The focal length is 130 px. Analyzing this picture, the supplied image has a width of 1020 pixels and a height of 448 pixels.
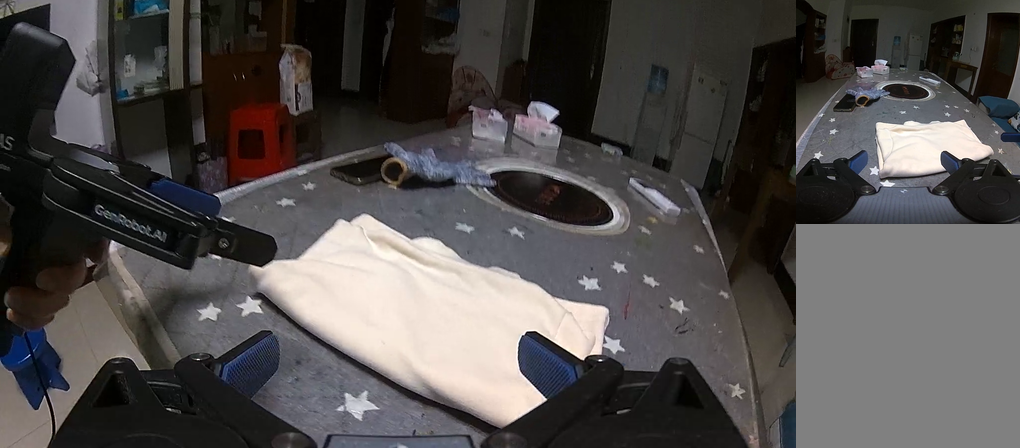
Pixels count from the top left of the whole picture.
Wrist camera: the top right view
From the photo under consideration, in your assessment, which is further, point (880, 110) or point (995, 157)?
point (880, 110)

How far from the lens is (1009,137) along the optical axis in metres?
0.181

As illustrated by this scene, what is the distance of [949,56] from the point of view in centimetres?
331.2

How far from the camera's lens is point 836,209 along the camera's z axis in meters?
0.036

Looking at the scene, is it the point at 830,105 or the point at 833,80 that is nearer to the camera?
the point at 830,105

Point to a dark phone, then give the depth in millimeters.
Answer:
(844, 105), 429 millimeters

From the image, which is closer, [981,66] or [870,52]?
[981,66]

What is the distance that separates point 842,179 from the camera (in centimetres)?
6.6

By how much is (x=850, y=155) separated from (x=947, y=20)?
445.3cm

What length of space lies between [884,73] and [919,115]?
618 millimetres

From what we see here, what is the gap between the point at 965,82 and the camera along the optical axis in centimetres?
278.5

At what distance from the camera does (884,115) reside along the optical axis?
40.7cm

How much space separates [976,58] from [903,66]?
3127 mm

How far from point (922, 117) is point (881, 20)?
16.535 ft

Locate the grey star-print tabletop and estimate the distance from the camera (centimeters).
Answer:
[848, 130], 32.0 centimeters

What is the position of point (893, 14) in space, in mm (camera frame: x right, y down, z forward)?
(-524, -3754, 3831)

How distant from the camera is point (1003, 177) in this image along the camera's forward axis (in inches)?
2.10

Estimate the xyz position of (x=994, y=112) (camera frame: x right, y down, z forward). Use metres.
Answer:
(0.934, -0.016, 1.150)

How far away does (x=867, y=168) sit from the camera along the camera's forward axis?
0.746 feet
